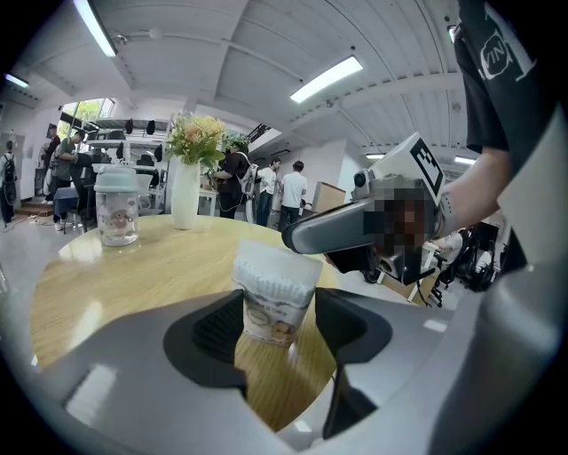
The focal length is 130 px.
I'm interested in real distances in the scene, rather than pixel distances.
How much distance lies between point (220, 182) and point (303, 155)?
3.850 metres

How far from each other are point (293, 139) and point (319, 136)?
3.089ft

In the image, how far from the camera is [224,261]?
23.6 centimetres

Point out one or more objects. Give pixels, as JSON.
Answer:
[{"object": "cotton swab container", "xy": [272, 301]}, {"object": "jar", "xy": [118, 207]}]

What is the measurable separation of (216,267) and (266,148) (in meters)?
6.010

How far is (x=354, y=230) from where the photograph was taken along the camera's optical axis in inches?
3.64

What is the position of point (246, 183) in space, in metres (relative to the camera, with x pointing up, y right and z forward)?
(0.517, -0.429, 1.595)

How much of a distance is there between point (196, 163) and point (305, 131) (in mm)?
4189

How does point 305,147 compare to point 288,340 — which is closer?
point 288,340

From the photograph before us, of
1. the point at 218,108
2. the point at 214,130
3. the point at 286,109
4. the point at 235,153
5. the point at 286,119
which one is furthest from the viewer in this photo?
the point at 286,119

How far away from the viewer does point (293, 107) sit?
240.7cm

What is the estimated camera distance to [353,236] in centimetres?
9.3

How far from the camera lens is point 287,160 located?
17.098ft

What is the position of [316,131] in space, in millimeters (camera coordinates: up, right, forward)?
(2671, 1022, 3317)

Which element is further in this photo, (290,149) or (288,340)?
(290,149)

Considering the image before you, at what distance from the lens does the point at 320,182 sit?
2.582 metres

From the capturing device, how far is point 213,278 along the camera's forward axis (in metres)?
0.182

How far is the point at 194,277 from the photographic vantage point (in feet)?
0.561
